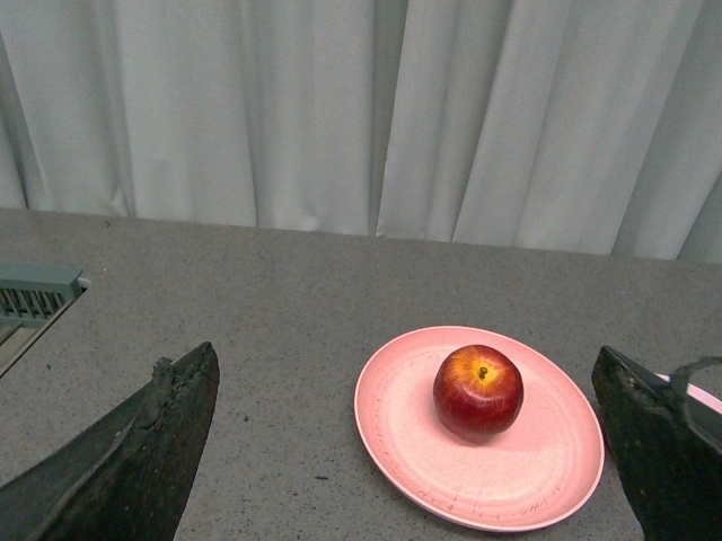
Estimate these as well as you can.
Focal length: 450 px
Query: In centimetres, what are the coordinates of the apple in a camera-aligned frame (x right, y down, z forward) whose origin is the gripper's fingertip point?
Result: (9.0, 7.2, 28.2)
